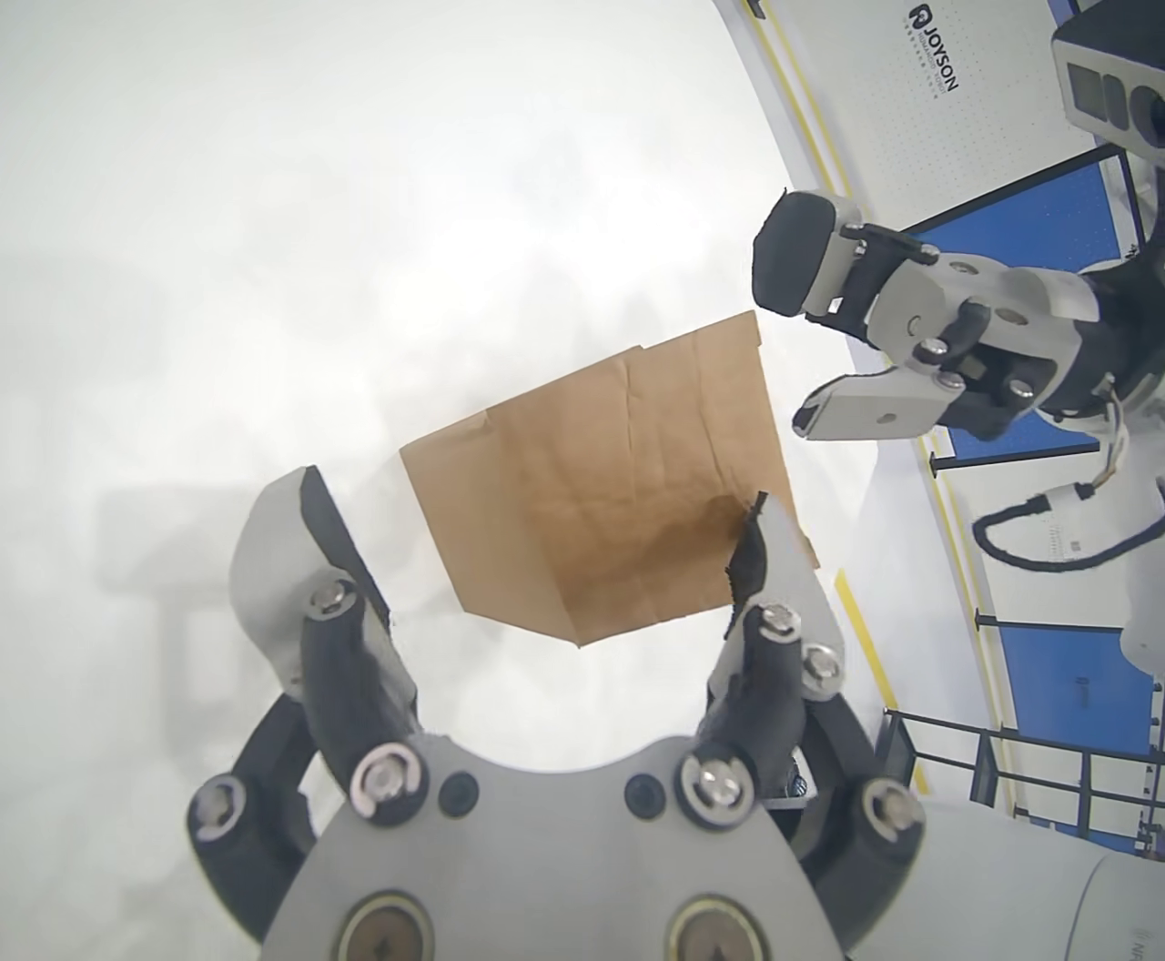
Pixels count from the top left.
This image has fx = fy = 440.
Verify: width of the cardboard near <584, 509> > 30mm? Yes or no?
Yes
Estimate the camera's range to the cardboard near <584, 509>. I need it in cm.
Roughly 12.5cm
